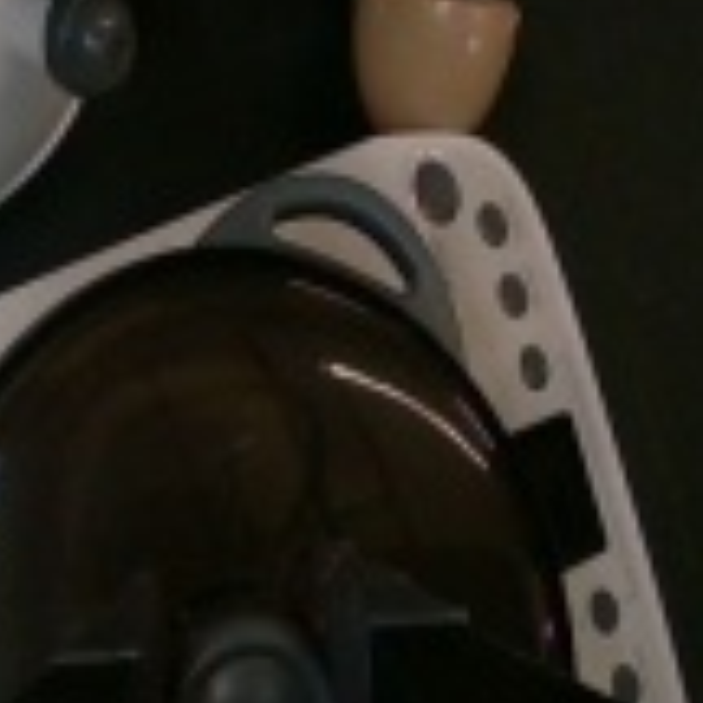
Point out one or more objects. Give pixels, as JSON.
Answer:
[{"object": "lid", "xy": [172, 523]}]

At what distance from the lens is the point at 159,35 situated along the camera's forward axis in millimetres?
301

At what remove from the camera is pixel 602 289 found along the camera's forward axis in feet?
0.997

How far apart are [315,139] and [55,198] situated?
0.076m

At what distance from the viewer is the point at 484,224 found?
278 mm

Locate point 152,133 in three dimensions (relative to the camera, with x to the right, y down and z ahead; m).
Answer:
(-0.058, -0.047, 0.296)

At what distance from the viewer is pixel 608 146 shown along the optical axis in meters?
0.312

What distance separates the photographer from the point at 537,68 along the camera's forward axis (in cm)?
31.3

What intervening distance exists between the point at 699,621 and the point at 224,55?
0.181 m

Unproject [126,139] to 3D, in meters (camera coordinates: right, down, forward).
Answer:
(-0.065, -0.046, 0.294)

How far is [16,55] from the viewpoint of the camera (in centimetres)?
24.0

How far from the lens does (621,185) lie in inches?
12.24

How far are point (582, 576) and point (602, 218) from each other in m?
0.086

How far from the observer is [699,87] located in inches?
12.62
